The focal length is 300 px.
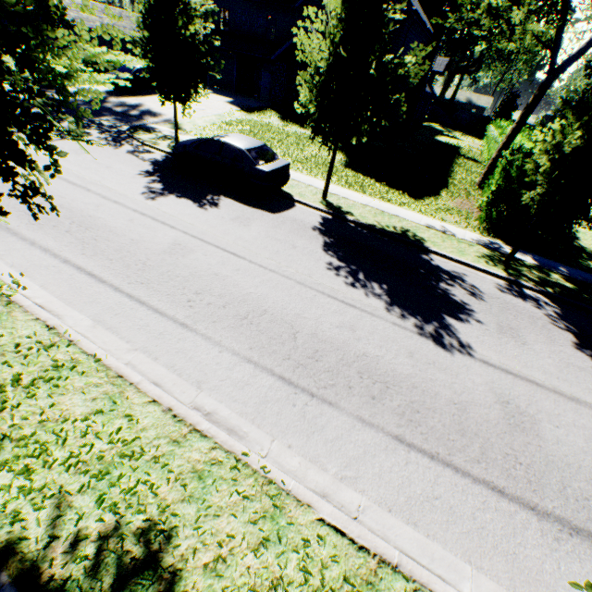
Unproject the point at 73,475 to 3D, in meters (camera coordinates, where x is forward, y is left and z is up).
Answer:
(3.35, 2.52, -2.04)

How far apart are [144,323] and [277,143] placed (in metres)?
16.2

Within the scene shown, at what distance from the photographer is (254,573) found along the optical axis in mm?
2982

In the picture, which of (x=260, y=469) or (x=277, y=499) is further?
(x=260, y=469)

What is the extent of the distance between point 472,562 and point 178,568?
330cm

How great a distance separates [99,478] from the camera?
3.34 metres

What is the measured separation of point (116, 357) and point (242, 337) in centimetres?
208

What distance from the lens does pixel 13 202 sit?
312 inches

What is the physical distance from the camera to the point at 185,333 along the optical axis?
5422 mm

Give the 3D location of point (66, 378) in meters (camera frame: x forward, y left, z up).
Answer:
(4.20, 3.26, -1.17)

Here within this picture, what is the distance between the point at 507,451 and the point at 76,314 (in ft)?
25.1

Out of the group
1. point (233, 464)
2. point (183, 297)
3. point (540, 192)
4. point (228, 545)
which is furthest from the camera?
point (540, 192)

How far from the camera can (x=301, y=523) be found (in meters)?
3.38

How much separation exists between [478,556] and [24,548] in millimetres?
4881

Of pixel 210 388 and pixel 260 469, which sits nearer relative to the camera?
pixel 260 469

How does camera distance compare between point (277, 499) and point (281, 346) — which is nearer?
point (277, 499)

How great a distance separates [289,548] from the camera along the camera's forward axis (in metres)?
3.19

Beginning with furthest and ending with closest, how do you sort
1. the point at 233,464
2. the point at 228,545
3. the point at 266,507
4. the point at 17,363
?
the point at 17,363
the point at 233,464
the point at 266,507
the point at 228,545

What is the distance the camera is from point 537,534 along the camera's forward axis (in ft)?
12.6

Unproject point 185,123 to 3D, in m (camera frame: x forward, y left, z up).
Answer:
(18.58, 6.94, 10.83)

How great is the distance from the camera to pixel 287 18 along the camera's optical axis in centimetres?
2464

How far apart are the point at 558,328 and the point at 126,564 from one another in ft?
32.9

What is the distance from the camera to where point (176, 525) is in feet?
10.4
